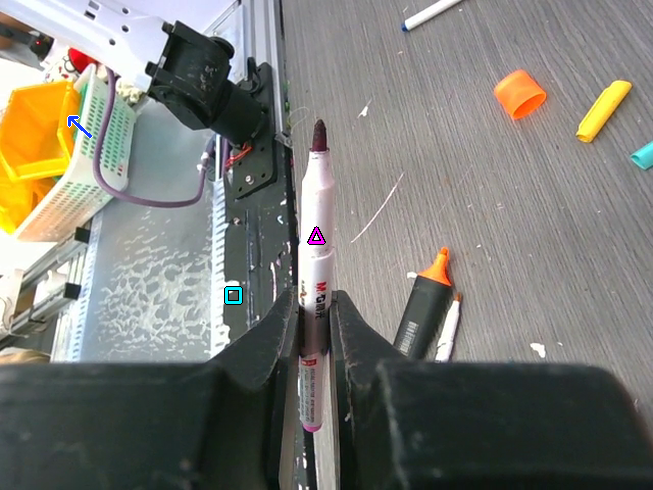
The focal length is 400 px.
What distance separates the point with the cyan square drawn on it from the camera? It's about 45.6 cm away.
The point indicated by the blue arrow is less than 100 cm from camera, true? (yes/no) Yes
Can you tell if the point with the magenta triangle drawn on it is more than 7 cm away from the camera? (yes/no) Yes
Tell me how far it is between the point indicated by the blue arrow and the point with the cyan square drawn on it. Around 49.9 cm.
